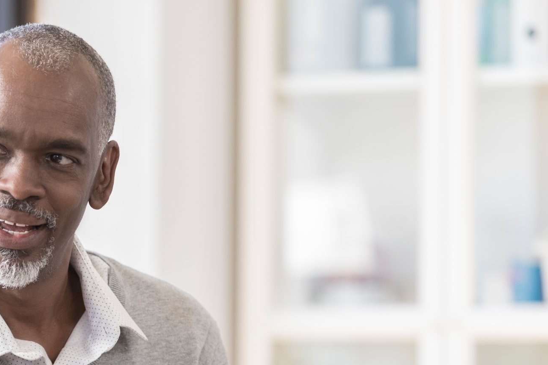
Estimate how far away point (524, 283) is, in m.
5.227
